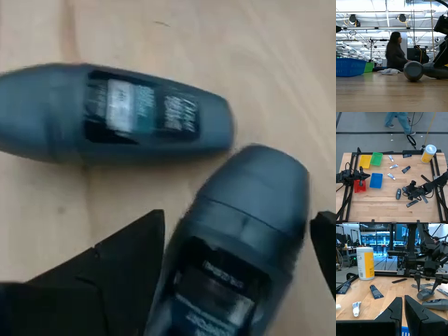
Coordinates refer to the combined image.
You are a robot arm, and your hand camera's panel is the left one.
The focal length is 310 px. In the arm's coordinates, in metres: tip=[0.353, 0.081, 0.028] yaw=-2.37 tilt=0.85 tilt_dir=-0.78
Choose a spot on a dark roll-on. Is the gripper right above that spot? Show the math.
Dark roll-on: pixel (229, 252)
Going straight down, the gripper lands at: (236, 222)
Gap right in the image ≈ -0.004 m
Gap up in the image ≈ -0.014 m
Image right, in the arm's axes = (cos(yaw), sin(yaw)) = (cos(-2.37), sin(-2.37)) = (-0.717, -0.697)
Image up, in the arm's axes = (-sin(yaw), cos(yaw)) = (0.697, -0.717)
Move = gap right * image right + gap up * image up = -0.004 * (-0.717, -0.697) + (-0.014) * (0.697, -0.717) = (-0.007, 0.013) m
Target = tip + move = (0.353, 0.081) + (-0.007, 0.013) = (0.346, 0.094) m
Distance to move = sqrt((-0.007)^2 + 0.013^2) = 0.015 m
Lined up (within 0.02 m)? 0.015 < 0.02, so yes
